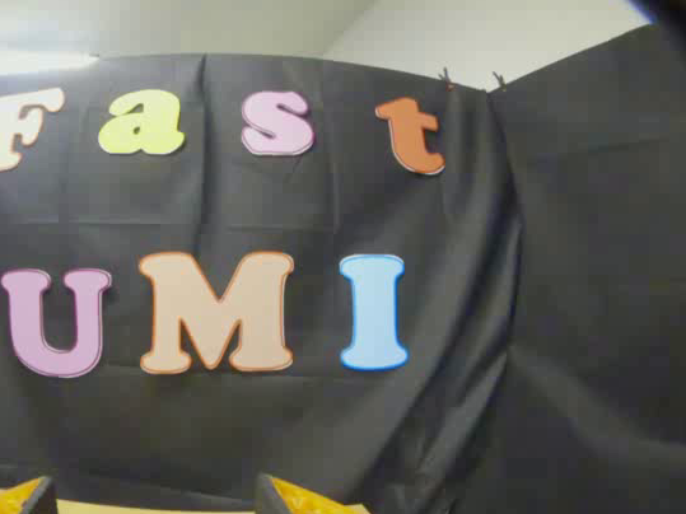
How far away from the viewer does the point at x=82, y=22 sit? about 988 mm
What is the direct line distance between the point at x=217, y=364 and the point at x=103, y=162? about 690 mm
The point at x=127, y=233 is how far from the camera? about 923 mm
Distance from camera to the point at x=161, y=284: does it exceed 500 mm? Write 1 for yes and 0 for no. 1
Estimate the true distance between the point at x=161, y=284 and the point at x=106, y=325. about 177 mm
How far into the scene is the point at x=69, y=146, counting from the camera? about 965 mm
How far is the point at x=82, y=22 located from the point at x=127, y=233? about 902 mm
